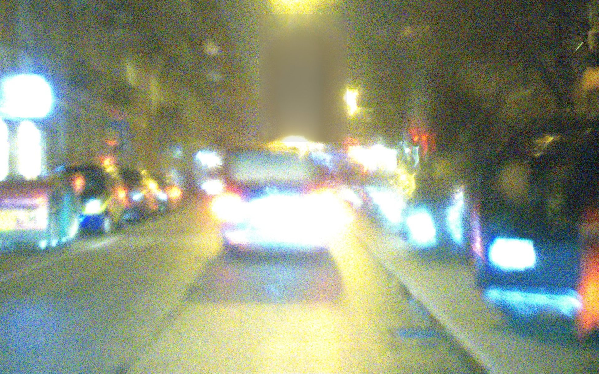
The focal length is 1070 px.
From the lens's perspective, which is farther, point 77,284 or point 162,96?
point 162,96

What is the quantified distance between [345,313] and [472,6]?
47.4ft

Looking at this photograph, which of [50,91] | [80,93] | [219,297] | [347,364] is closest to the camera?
[347,364]

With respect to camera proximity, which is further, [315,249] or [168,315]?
[315,249]

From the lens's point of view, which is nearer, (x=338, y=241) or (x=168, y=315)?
(x=168, y=315)

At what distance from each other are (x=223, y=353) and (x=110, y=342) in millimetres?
1268

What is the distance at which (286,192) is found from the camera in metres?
17.7

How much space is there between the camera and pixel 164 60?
61060 millimetres

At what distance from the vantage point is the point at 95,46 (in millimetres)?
43150

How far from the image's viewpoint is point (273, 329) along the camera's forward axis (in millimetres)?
10576

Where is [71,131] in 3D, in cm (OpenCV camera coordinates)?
(-795, -182, 3765)

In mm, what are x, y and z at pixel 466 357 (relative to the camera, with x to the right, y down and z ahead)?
(1444, 1487, 9148)

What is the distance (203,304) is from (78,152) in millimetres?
26931

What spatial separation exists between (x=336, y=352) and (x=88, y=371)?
7.16 feet

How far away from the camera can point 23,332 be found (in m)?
10.3

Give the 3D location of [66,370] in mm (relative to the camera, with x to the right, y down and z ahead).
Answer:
(-1810, 1458, 8370)

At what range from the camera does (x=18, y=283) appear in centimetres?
1480

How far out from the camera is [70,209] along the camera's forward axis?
20.4 meters

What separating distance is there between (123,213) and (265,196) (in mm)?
7900

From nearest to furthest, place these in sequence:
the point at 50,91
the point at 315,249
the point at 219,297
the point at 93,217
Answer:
the point at 219,297 → the point at 315,249 → the point at 93,217 → the point at 50,91

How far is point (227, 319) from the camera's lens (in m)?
11.4

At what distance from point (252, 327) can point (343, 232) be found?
708 centimetres

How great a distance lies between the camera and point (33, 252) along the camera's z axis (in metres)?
19.5
